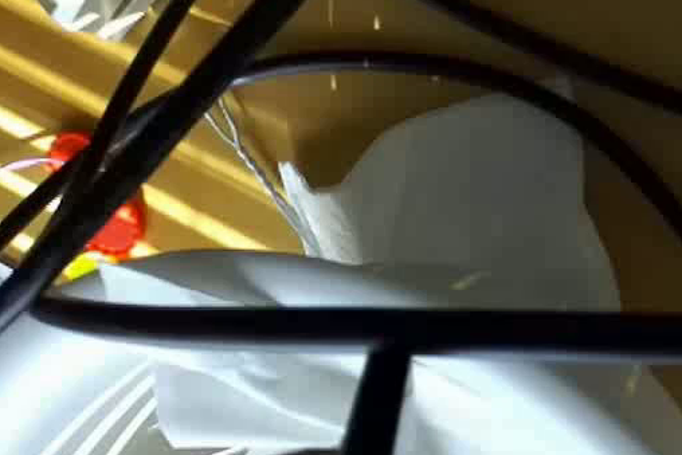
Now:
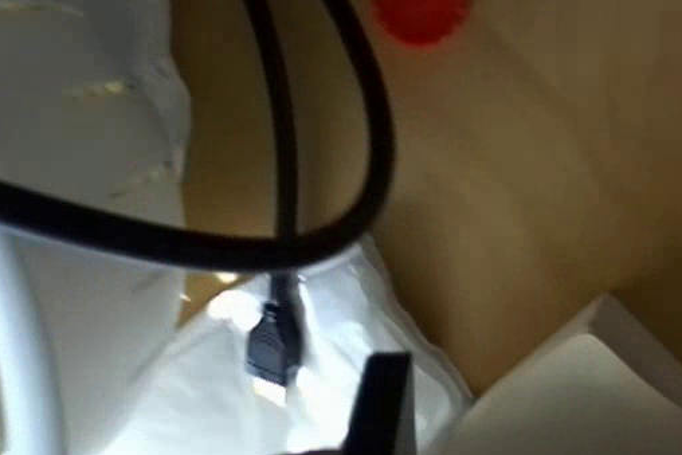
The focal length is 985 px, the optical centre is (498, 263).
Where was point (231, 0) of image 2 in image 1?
[667, 248]
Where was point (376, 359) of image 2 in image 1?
moved
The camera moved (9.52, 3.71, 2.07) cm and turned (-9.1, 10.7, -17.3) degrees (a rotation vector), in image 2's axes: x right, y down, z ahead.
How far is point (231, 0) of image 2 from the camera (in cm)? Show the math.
In image 1: (667, 248)
Lens distortion: small
With the camera's turn undone = (667, 248) rotated by (9.1, -10.7, 17.3) degrees = (505, 117)
Parallax in x = 505 − 231 = 274 px
Pixels from centre = 505 − 498 = 7 px
Depth = (focal length × move right − pixels from centre × move ahead) ÷ parallax = (985 × 9.52 − 7 × 2.07) ÷ 274 = (9377.2 − 14.49) ÷ 274 = 9362.71 ÷ 274 = 34.2 cm
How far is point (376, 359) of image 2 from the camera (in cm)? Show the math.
In image 1: it moved, so can't triangulate
Estimated depth ≈ 14.7 cm
